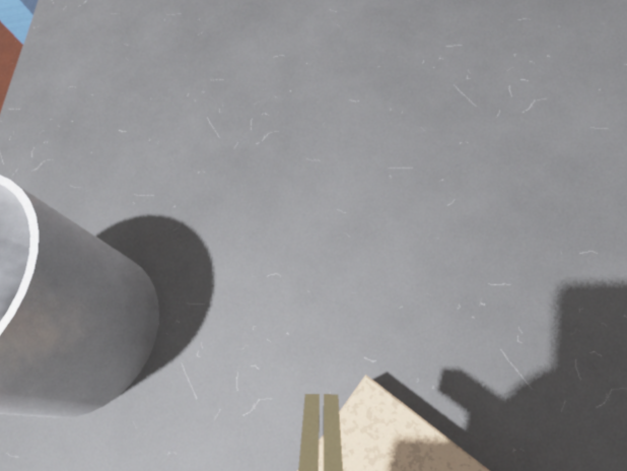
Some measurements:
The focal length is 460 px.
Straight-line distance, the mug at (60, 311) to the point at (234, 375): 8.8 centimeters.
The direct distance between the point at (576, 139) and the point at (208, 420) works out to 24.0 centimeters.
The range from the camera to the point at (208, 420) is 22.3 centimeters.
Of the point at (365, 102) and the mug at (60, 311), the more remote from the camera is the point at (365, 102).
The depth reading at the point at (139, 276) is 24.5 centimeters.
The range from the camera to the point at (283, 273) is 24.7 centimeters.
